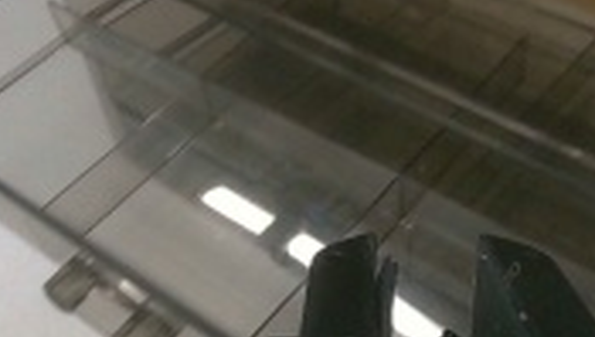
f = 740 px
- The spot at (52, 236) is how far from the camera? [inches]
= 7.3
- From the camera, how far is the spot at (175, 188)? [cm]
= 31.7
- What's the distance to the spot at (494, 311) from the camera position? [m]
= 0.087
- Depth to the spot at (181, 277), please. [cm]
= 28.4
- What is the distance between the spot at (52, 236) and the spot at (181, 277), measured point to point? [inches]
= 4.0
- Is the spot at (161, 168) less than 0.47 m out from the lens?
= Yes.
